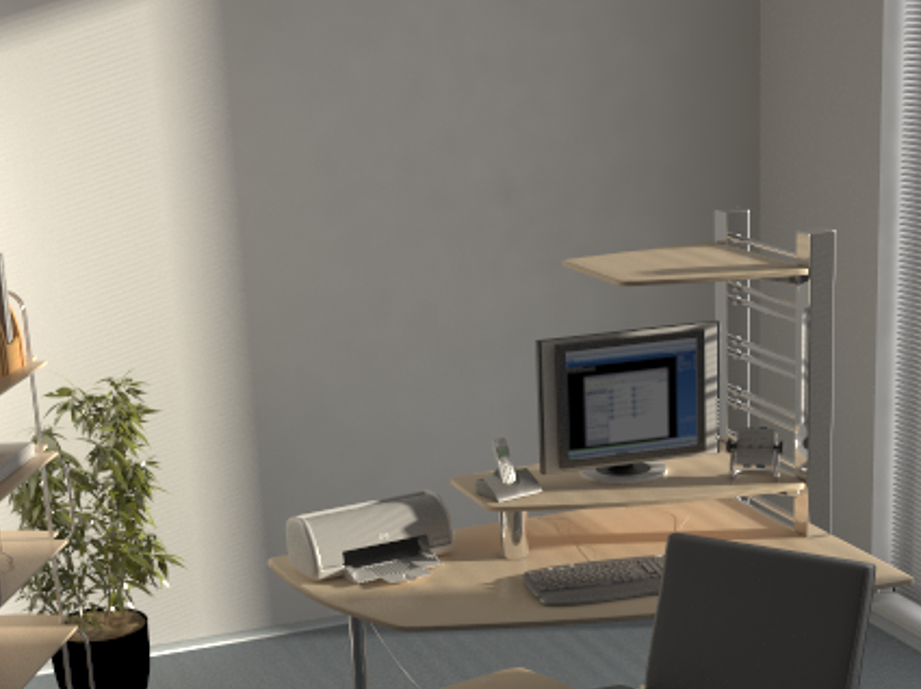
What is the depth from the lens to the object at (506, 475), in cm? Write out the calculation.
Edge pixels: (496, 438), (540, 492)
Real size across the view ≈ 19.2 cm
Size in pixels = √((540 − 496)² + (492 − 438)²) = 70 px
Focal length ≈ 1920 px
Depth = focal length × real size ÷ size in pixels = 1920 × 19.2 ÷ 70 = 526.6 cm
